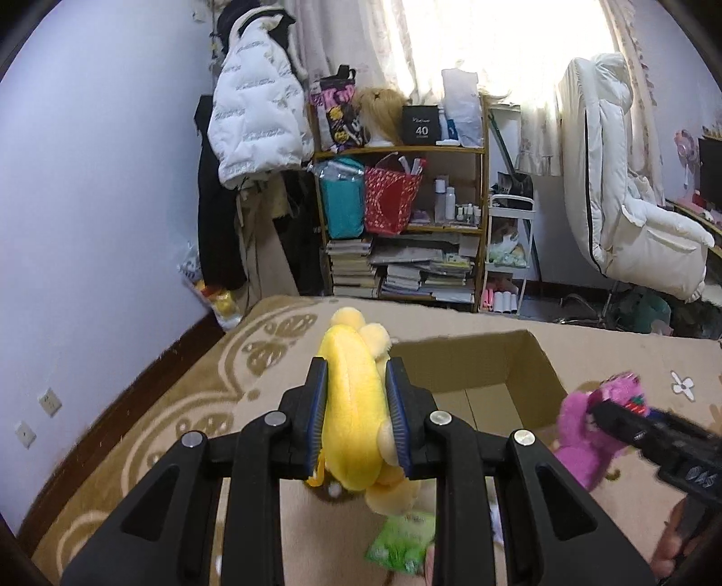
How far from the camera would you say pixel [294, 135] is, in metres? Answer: 0.800
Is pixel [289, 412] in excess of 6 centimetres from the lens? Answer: Yes
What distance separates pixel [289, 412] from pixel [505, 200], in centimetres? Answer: 110.2
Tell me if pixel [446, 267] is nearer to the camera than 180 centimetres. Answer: Yes
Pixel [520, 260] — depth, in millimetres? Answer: 988
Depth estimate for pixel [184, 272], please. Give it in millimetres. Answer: 1031
